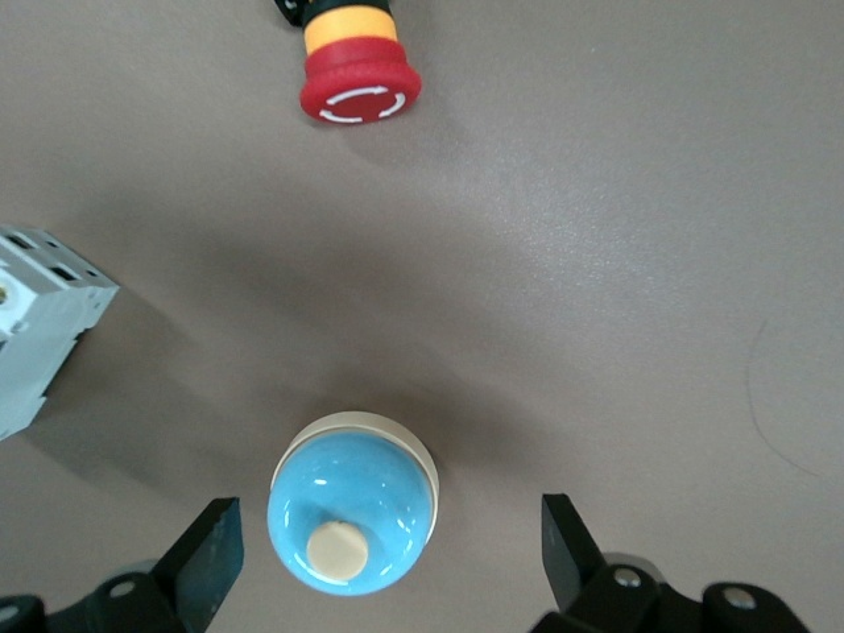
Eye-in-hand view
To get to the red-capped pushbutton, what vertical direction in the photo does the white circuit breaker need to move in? up
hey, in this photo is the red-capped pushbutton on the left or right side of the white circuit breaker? right
